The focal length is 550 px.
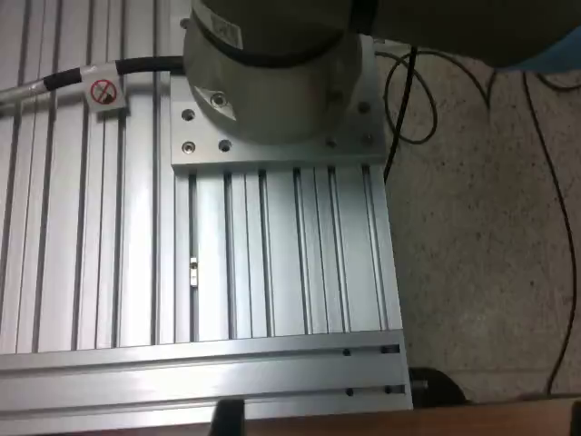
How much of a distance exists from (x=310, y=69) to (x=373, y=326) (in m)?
0.202

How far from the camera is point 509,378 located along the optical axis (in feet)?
3.906

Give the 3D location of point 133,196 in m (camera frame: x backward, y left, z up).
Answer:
(-0.463, 0.130, 0.019)

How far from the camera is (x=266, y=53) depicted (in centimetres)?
36.4

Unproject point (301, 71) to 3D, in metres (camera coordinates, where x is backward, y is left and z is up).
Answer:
(-0.385, -0.008, 0.103)

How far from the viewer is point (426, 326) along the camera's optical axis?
47.76 inches

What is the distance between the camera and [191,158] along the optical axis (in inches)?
17.74

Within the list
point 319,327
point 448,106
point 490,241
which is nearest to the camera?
point 319,327

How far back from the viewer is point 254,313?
43.8 cm

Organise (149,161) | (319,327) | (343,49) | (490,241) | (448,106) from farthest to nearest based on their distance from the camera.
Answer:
1. (448,106)
2. (490,241)
3. (149,161)
4. (319,327)
5. (343,49)

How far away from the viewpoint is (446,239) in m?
1.272

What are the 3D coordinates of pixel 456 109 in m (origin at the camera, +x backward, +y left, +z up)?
(-1.371, -0.409, 0.271)

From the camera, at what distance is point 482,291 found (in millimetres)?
1241

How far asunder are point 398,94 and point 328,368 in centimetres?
107.6

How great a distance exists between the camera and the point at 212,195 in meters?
0.464

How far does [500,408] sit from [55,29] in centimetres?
51.6

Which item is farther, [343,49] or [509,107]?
[509,107]

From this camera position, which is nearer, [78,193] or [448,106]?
[78,193]

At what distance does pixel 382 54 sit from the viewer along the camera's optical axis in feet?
4.600

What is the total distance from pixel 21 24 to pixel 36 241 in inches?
8.18

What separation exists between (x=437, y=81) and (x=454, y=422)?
3.532 ft

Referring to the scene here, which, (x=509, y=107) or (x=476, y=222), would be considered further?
(x=509, y=107)

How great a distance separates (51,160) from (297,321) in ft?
0.809
